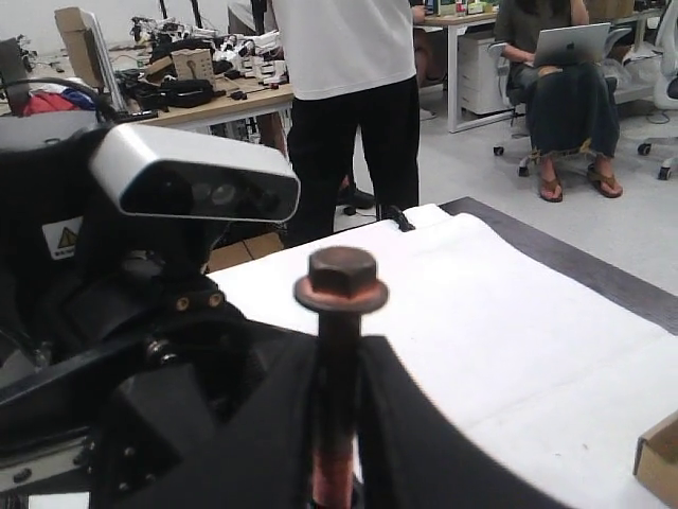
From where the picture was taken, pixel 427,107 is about 409.1 cm away.
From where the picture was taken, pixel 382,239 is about 77.2 cm away.
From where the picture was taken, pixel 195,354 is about 18.3 cm away.
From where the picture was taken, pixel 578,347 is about 52.1 cm away.
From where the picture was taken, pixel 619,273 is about 62.6 cm away.
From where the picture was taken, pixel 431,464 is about 7.0 cm away.
